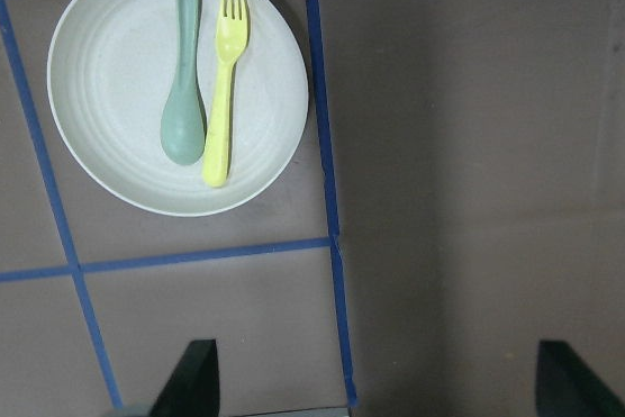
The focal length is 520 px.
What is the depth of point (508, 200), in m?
0.476
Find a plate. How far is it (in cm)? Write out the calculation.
Location: (114, 50)
Opposite edges: (47, 85), (307, 85)
Size in pixels = 307 - 47 = 260 px
Real size ≈ 20.4 cm
Distance = focal length × real size / size in pixels = 520 × 20.4 / 260 = 40.8 cm
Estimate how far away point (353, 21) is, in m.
0.419
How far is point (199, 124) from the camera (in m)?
0.435
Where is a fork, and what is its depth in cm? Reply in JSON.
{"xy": [232, 29], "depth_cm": 40.5}
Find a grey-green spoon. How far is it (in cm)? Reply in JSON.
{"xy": [183, 117], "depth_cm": 43.1}
